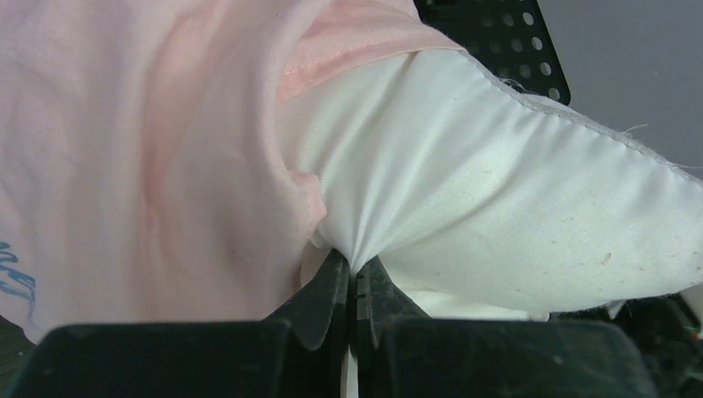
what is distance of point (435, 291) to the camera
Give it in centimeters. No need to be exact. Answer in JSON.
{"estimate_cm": 16}
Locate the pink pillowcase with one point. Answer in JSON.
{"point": [127, 158]}
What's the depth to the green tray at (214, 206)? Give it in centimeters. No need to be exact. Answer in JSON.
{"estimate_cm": null}
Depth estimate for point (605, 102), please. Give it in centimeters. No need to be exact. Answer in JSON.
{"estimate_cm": 67}
